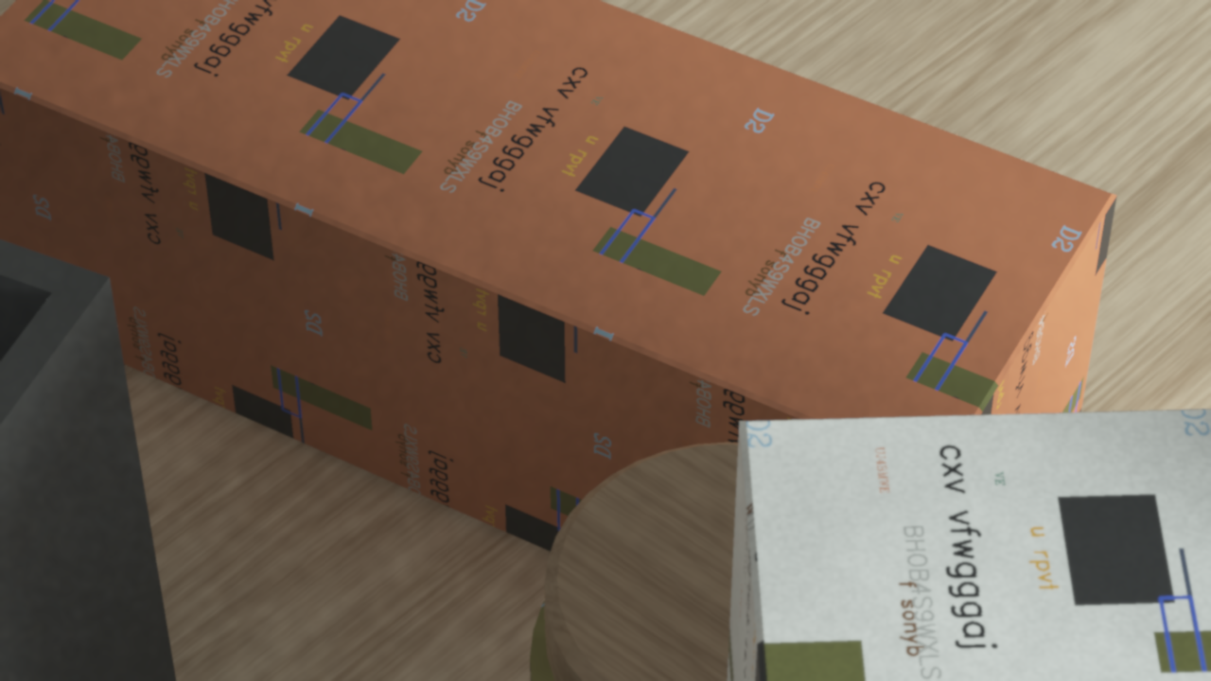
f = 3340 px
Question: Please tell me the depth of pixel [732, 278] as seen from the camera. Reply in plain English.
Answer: From where the picture was taken, pixel [732, 278] is about 61.3 cm away.

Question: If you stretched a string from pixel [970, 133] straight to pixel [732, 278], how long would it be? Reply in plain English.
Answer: Pixel [732, 278] lies at a distance from pixel [970, 133] of about 14.3 cm.

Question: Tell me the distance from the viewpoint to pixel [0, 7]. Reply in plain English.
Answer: The z-distance from the camera to pixel [0, 7] is 76.6 cm.

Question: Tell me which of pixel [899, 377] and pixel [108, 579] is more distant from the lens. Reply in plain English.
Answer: Checking pixel [899, 377] against pixel [108, 579], the farther from the camera turns out to be pixel [899, 377].

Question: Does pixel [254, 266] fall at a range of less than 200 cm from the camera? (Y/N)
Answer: Y

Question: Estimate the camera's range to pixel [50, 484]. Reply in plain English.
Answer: The camera is separated from pixel [50, 484] by 48.5 cm.

